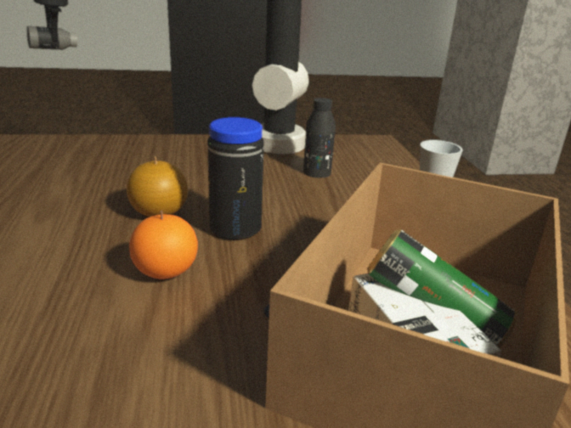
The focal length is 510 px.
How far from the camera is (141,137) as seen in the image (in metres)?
1.009

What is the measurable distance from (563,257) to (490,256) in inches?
68.99

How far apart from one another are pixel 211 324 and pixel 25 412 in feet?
0.575

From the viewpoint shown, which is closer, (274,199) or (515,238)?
(515,238)

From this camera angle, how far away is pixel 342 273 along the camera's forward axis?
0.548 metres

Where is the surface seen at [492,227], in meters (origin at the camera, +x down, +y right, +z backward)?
(0.015, 0.240, -0.584)

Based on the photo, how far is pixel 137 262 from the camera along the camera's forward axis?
0.559 metres

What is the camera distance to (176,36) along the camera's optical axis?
2688 mm

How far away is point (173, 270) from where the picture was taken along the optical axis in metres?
0.561

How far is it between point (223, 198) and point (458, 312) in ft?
1.051

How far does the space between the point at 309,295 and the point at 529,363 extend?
198 millimetres

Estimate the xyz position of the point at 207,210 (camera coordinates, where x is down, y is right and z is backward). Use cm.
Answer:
(-0.5, -11.3, -74.5)

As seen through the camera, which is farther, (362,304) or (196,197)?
(196,197)

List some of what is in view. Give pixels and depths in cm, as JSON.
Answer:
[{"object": "cup", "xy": [439, 160], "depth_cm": 79.2}, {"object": "can", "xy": [440, 285], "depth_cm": 44.9}, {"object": "bottle", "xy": [45, 38], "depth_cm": 106.7}, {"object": "jar", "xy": [235, 177], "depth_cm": 62.4}]

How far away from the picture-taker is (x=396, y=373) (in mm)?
353

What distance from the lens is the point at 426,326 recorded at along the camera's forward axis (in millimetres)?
424

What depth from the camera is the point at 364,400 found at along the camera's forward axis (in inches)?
14.78

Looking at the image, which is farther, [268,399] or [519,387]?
[268,399]
